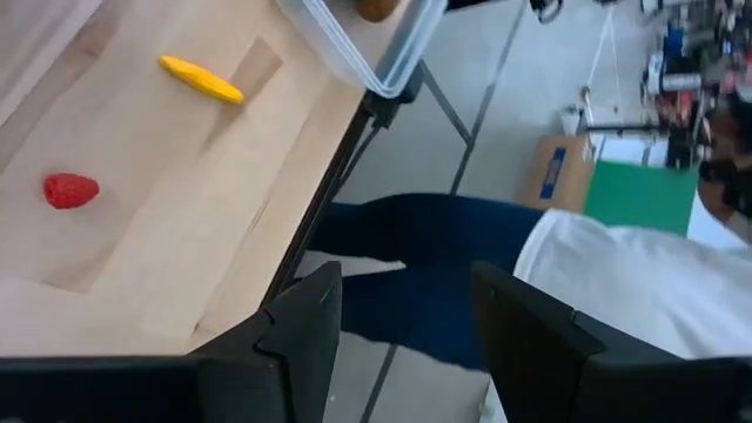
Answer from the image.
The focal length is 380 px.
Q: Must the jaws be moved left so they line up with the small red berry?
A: yes
